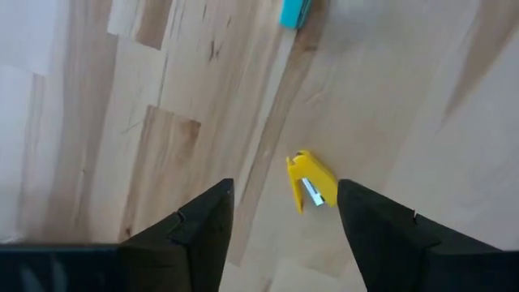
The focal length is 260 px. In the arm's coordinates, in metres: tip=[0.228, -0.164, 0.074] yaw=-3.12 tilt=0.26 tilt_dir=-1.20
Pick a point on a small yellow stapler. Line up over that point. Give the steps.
Small yellow stapler: pixel (310, 182)
Going straight down, the gripper lands at: (286, 166)
Gap right in the image: about 0.017 m
Gap up in the image: about -0.010 m
Image right, in the arm's axes = (cos(yaw), sin(yaw)) = (cos(-3.12), sin(-3.12)) = (-1.000, -0.022)
Image up, in the arm's axes = (-sin(yaw), cos(yaw)) = (0.022, -1.000)
Move = gap right * image right + gap up * image up = 0.017 * (-1.000, -0.022) + (-0.010) * (0.022, -1.000) = (-0.017, 0.010) m
Goal = tip + move = (0.228, -0.164) + (-0.017, 0.010) = (0.211, -0.154) m
Length of the move = sqrt((-0.017)^2 + 0.010^2) = 0.01972 m
Lined up to begin with (within 0.02 m)? 0.01972 < 0.02, so yes
